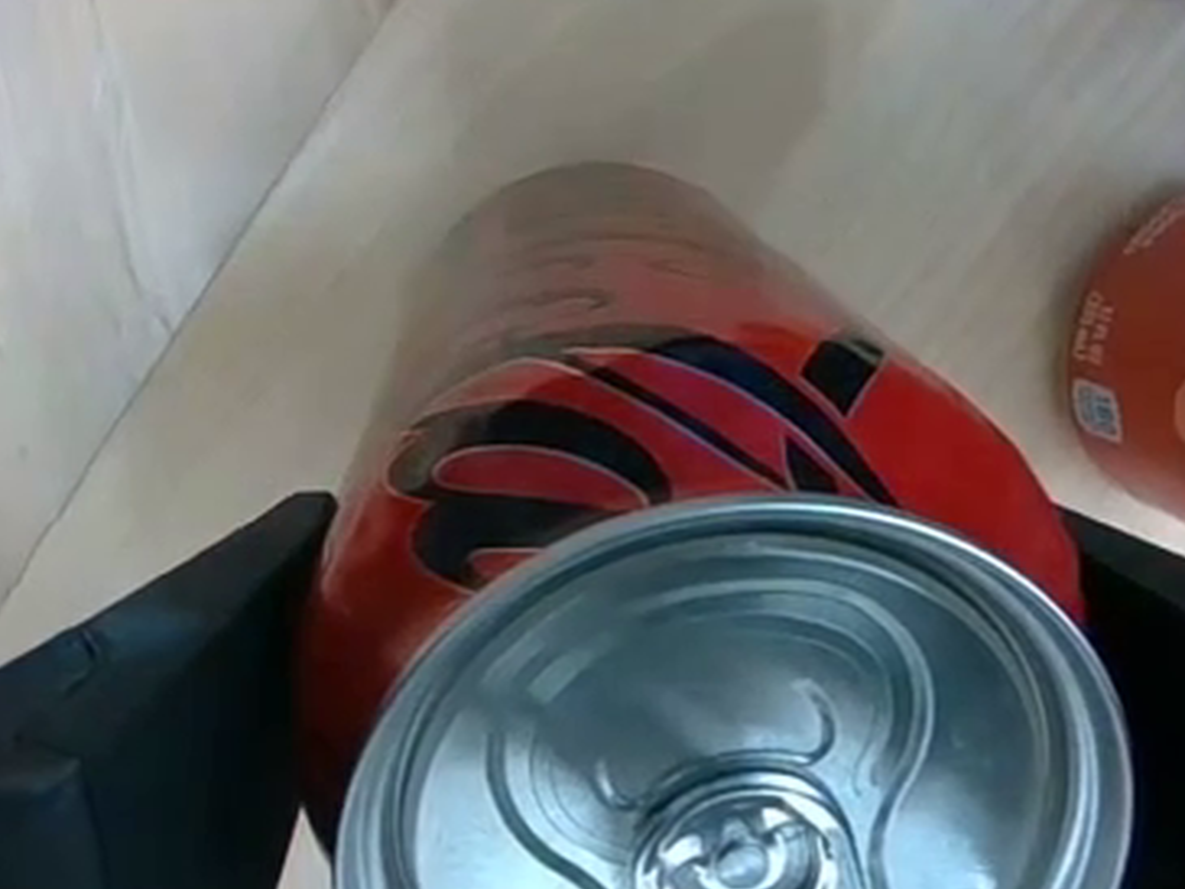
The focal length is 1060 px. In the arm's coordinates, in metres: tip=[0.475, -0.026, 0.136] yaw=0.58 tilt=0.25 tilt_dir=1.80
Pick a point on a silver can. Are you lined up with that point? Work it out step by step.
Silver can: pixel (745, 747)
Spot straight below the gripper: (699, 550)
Error right in the image ≈ -0.004 m
Error up in the image ≈ -0.002 m
Image right, in the arm's axes = (cos(yaw), sin(yaw)) = (cos(0.58), sin(0.58)) = (0.836, 0.548)
Image up, in the arm's axes = (-sin(yaw), cos(yaw)) = (-0.548, 0.836)
Move = error right · image right + error up · image up = -0.004 · (0.836, 0.548) + (-0.002) · (-0.548, 0.836) = (-0.002, -0.004) m
Goal = tip + move = (0.475, -0.026) + (-0.002, -0.004) = (0.473, -0.030) m
Distance to move = √((-0.002)² + (-0.004)²) = 0.004 m
Lined up (within 0.02 m)? 0.004 < 0.02, so yes
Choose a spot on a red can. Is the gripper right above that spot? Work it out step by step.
Red can: pixel (637, 368)
Spot straight below the gripper: (699, 550)
Error right in the image ≈ -0.010 m
Error up in the image ≈ 0.022 m
Image right, in the arm's axes = (cos(yaw), sin(yaw)) = (cos(0.58), sin(0.58)) = (0.836, 0.548)
Image up, in the arm's axes = (-sin(yaw), cos(yaw)) = (-0.548, 0.836)
Move = error right · image right + error up · image up = -0.010 · (0.836, 0.548) + 0.022 · (-0.548, 0.836) = (-0.020, 0.013) m
Goal = tip + move = (0.475, -0.026) + (-0.020, 0.013) = (0.455, -0.013) m
Distance to move = √((-0.020)² + 0.013²) = 0.024 m
Lined up (within 0.02 m)? 0.024 ≥ 0.02, so no
